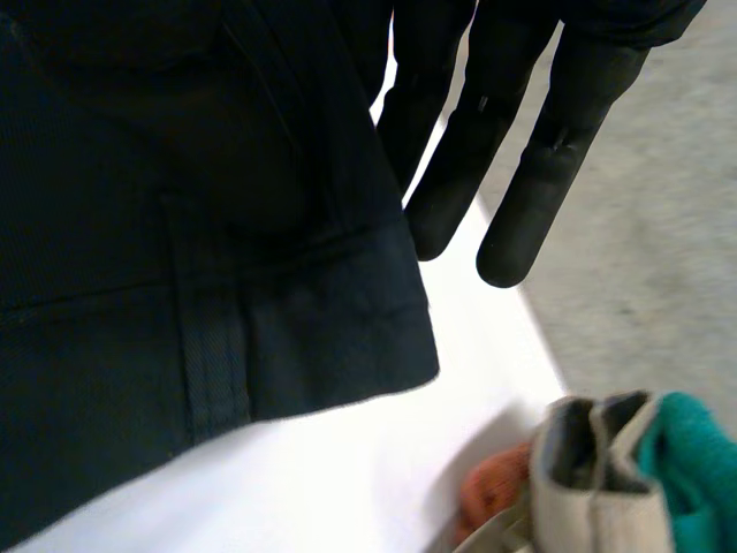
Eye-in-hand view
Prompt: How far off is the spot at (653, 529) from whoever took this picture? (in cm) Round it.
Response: ~18 cm

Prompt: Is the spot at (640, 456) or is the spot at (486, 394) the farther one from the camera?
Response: the spot at (486, 394)

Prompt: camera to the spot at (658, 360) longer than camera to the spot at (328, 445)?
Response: yes

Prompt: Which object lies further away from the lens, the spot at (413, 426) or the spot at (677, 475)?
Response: the spot at (413, 426)

